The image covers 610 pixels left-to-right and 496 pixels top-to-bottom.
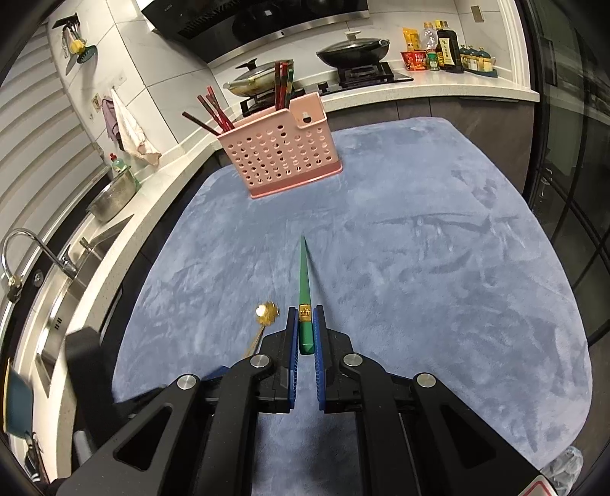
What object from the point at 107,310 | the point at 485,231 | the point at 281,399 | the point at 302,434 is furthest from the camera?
the point at 107,310

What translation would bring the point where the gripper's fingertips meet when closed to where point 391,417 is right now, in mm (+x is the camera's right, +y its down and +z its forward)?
(22, 8, -78)

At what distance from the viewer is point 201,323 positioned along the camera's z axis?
0.290 metres

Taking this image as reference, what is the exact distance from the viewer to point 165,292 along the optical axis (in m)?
0.364

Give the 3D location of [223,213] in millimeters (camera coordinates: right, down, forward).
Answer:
(-170, -87, 456)

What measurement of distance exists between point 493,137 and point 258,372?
102.6 centimetres

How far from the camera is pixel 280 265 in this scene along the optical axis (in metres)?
0.310

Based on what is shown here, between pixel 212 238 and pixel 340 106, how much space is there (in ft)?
1.881

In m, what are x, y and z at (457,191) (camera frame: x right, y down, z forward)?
(0.221, -0.095, 0.285)

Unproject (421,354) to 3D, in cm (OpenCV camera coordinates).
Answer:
(10.2, 8.7, 17.9)

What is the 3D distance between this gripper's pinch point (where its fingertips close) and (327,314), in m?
0.117

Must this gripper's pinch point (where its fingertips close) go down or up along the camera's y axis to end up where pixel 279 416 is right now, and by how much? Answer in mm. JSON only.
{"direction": "down", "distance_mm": 114}

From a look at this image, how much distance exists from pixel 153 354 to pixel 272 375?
321 millimetres

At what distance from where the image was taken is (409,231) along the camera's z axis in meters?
0.272

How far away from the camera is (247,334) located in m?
0.257

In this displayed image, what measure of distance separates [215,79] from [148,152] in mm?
652

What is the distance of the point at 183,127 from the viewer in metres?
0.796

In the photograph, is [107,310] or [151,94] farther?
[151,94]

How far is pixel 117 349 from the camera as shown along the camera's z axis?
14.02 inches

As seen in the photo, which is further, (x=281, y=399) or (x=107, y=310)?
(x=107, y=310)

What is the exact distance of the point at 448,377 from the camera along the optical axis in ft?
0.512

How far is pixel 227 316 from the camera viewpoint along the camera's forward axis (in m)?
0.283

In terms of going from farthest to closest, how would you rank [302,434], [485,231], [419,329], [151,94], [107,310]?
1. [151,94]
2. [107,310]
3. [485,231]
4. [419,329]
5. [302,434]

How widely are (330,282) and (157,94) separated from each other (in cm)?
98.3

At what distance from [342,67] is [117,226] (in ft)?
3.376

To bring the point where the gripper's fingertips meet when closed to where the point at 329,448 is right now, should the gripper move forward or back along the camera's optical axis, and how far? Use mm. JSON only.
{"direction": "forward", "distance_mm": 22}

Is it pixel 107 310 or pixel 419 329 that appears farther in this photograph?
pixel 107 310
